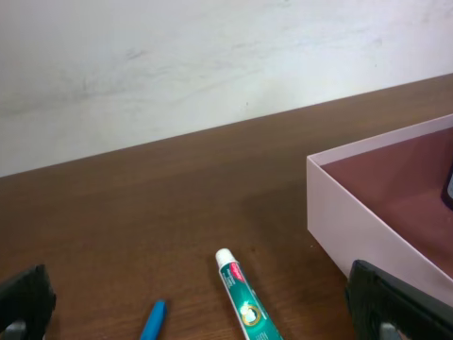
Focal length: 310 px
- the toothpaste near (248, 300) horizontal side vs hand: right
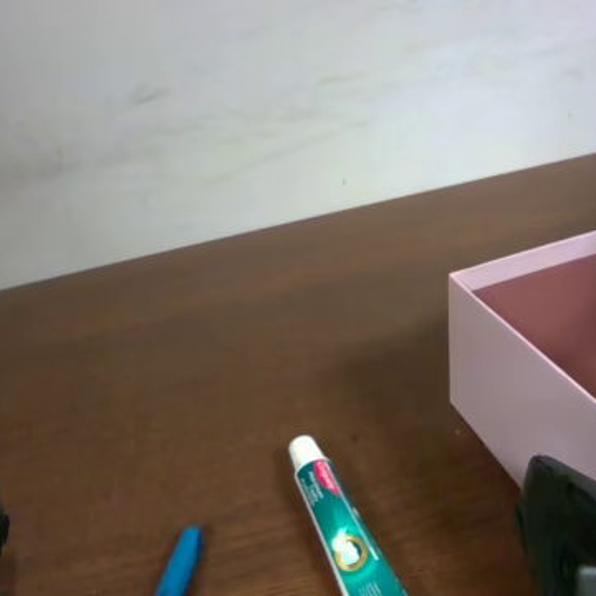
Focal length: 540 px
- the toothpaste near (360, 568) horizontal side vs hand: right
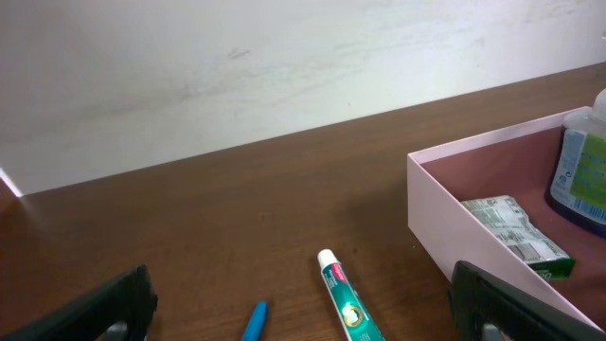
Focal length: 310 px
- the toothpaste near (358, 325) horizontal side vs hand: right
